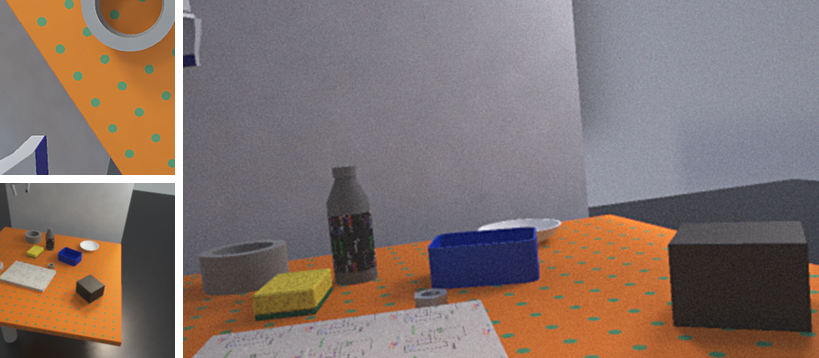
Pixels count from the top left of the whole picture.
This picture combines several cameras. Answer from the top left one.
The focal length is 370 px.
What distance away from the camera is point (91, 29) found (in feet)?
1.32

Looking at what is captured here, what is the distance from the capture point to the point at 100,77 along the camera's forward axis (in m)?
0.46

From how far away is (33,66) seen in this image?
0.77 metres

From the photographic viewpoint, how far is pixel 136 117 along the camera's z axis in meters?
0.47

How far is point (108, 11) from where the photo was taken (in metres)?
0.44

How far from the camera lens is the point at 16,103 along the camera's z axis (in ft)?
2.02
